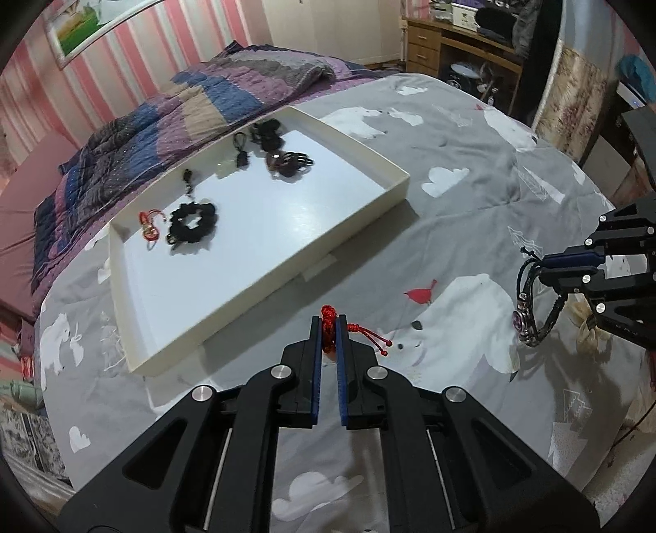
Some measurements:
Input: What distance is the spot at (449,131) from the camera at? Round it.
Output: Approximately 0.32 m
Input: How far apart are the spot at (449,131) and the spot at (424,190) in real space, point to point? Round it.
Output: Approximately 0.15 m
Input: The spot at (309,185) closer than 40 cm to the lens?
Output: Yes
